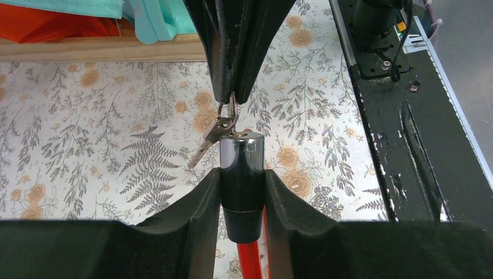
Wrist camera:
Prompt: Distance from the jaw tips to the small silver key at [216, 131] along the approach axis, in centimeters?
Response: about 0.7 centimeters

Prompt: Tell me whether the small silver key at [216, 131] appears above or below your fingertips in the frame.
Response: above

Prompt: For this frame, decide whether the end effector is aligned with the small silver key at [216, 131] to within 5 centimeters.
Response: yes

